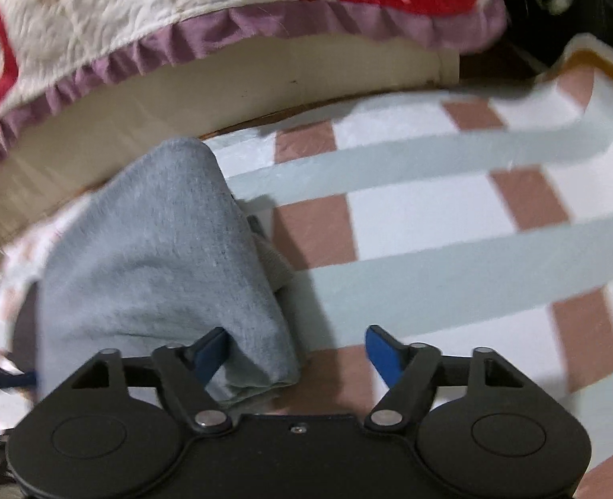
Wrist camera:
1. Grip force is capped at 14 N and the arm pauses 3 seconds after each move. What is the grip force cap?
14 N
2. Is the distance from the camera to the spot at column 346, row 175 smaller than the distance from the camera to the checked blanket located at column 442, row 227?
nope
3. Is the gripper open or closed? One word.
Open
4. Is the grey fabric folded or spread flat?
Folded over
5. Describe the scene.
A piece of grey fabric lies on a surface covered in a brown, white and pale grey checked pattern. Behind it is a cream-coloured edge with a red and white cloth trimmed in purple ruffles hanging over it. A black gripper with blue tips is in the foreground.
6. In terms of distance to the camera, which is greater: the spot at column 385, row 215 or the spot at column 237, row 98? Answer in a sentence.
Given the spot at column 385, row 215 and the spot at column 237, row 98, the farther one from the lens is the spot at column 237, row 98.
